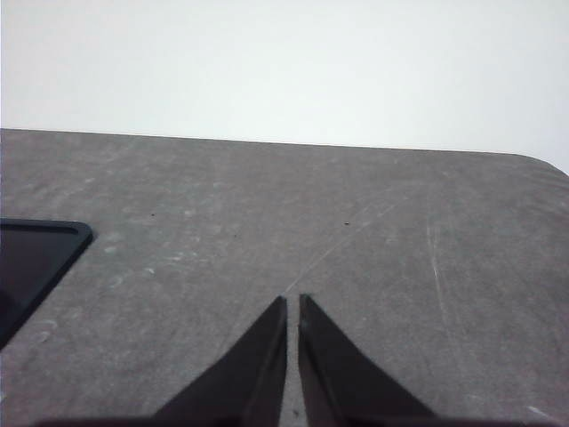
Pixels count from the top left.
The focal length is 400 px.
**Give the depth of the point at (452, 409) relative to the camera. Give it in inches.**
10.2

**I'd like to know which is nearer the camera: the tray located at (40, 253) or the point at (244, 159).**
tray located at (40, 253)

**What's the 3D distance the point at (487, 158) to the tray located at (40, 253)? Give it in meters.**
0.677

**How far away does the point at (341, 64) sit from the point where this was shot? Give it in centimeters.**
65.1

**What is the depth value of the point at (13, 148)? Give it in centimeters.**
62.7

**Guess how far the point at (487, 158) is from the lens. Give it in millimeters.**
707

